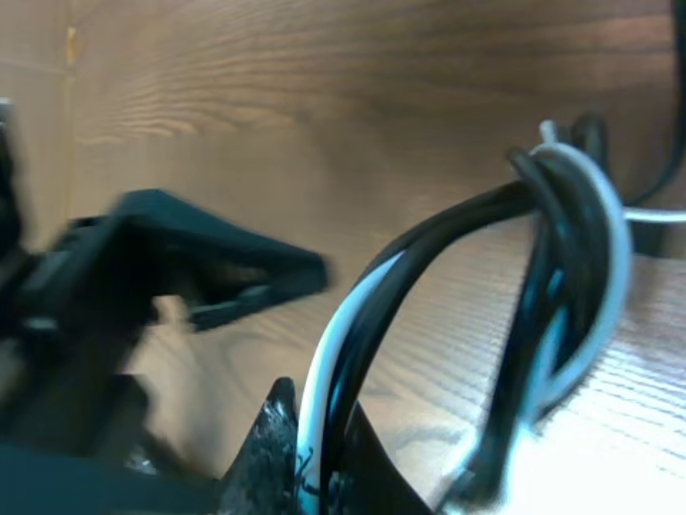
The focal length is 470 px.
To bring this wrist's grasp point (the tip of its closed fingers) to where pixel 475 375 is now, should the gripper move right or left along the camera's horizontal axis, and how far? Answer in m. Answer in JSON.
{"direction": "right", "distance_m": 0.083}

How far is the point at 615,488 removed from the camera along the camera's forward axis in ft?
0.728

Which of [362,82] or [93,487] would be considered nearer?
[93,487]

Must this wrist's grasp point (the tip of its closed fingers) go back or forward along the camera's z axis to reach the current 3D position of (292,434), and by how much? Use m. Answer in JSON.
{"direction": "back", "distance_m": 0.022}

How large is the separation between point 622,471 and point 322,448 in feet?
0.688

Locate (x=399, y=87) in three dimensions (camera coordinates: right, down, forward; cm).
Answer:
(3.5, -10.8, 30.0)

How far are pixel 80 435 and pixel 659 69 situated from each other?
0.889ft

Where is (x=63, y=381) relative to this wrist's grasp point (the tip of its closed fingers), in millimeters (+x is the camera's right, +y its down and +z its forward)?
(-87, 8, 56)

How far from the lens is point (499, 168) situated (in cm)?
25.6

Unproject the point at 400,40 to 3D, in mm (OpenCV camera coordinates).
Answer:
(36, -138, 298)

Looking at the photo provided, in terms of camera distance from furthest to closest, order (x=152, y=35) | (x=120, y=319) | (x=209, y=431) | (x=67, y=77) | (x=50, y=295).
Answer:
(x=67, y=77) → (x=152, y=35) → (x=209, y=431) → (x=120, y=319) → (x=50, y=295)

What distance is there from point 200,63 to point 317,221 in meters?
0.251

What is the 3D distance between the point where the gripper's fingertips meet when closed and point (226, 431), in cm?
40.5

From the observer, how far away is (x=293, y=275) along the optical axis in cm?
17.4

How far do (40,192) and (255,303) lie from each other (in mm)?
846

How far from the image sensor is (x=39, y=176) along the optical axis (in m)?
0.821

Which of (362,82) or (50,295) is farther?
(362,82)

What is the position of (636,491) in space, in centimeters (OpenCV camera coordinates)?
(12.9, 10.3, 21.6)

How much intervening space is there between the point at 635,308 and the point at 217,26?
43.0cm

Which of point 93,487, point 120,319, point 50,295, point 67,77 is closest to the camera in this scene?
point 93,487

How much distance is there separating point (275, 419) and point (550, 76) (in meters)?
0.228

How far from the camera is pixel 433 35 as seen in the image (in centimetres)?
28.2

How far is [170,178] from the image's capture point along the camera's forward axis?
53.1 centimetres

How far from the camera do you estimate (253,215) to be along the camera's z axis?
0.415 meters

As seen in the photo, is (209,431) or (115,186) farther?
(115,186)

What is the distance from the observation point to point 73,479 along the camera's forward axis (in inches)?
4.04

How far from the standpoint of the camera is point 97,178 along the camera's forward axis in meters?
0.724
